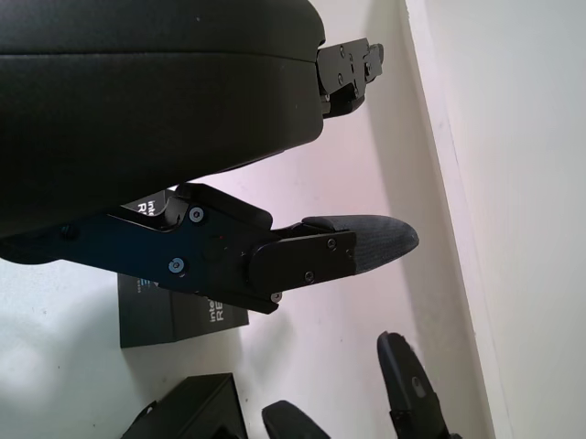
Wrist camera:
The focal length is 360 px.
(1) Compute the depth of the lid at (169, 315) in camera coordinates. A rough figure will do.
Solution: 18 centimeters
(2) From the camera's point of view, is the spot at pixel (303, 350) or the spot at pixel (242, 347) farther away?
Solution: The spot at pixel (303, 350)
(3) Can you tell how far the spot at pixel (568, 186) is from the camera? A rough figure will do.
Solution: 44 centimeters
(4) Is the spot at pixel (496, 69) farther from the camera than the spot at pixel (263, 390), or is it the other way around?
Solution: The spot at pixel (496, 69)
